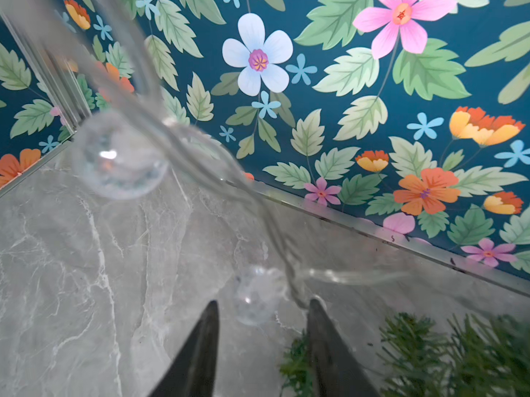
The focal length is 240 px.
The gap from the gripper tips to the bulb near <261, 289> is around 22 centimetres.
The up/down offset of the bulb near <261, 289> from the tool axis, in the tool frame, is 17 centimetres down.
